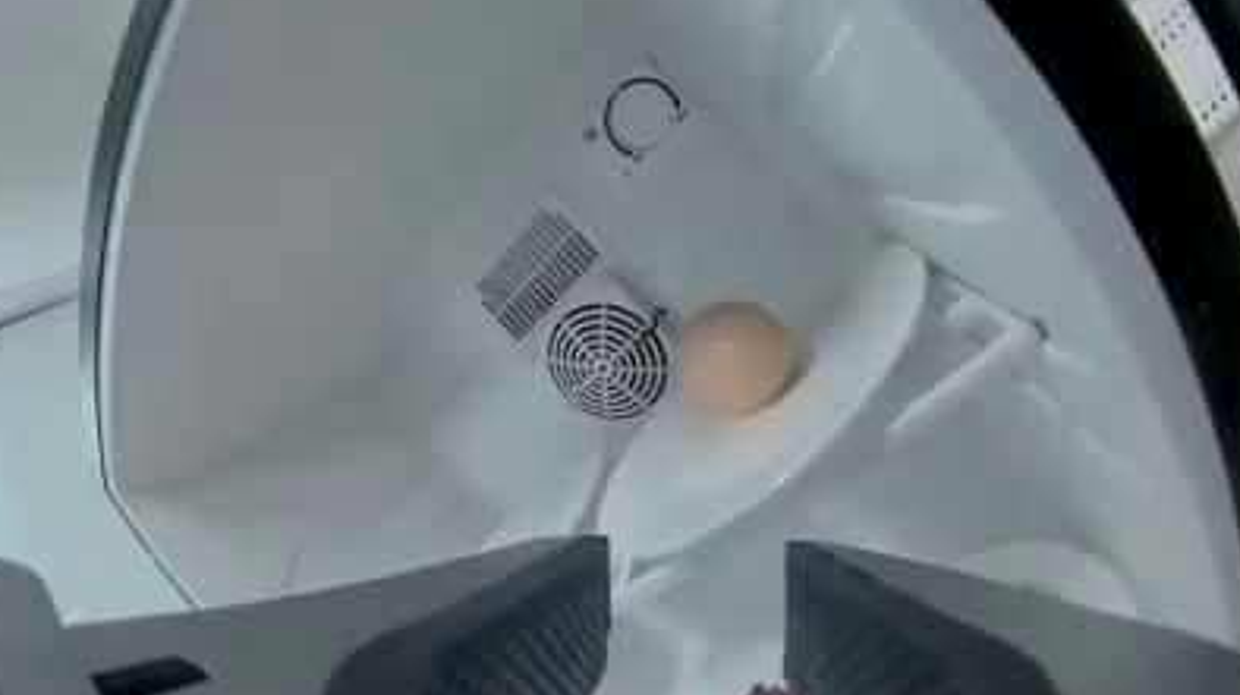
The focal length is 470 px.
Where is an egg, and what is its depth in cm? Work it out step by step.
Pixel: (734, 353)
Edges: (681, 360), (794, 360)
Apparent size = 794 - 681 = 113 px
Physical size ≈ 4.1 cm
Depth = focal length × physical size / apparent size = 470 × 4.1 / 113 = 17.1 cm
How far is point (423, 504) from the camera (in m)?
0.32
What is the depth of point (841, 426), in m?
0.13
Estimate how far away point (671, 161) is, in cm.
26.8
